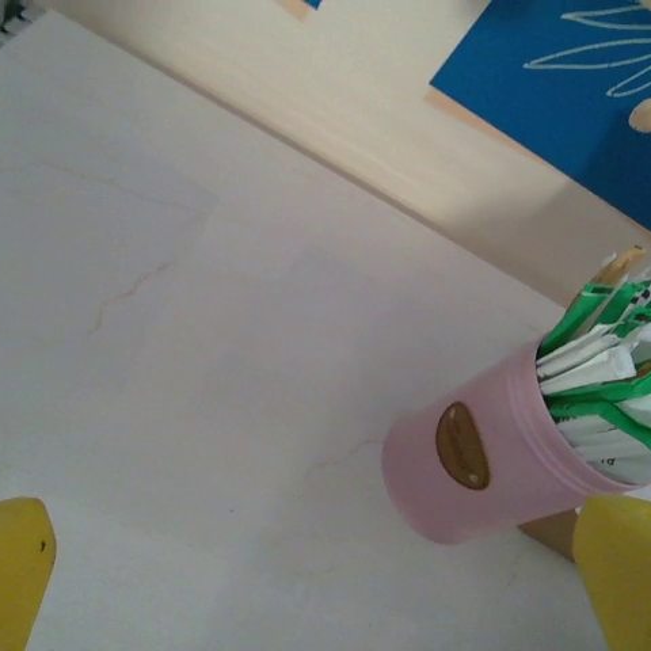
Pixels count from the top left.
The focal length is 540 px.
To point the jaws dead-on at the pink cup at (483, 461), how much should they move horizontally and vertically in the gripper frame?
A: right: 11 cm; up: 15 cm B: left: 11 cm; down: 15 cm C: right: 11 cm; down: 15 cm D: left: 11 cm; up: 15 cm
C
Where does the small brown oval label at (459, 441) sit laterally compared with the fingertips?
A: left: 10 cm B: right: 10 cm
B
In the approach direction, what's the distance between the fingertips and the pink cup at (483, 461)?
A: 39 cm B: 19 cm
B
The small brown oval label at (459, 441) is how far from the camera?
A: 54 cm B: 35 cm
B
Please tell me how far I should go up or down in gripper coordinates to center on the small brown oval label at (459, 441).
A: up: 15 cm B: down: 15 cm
B
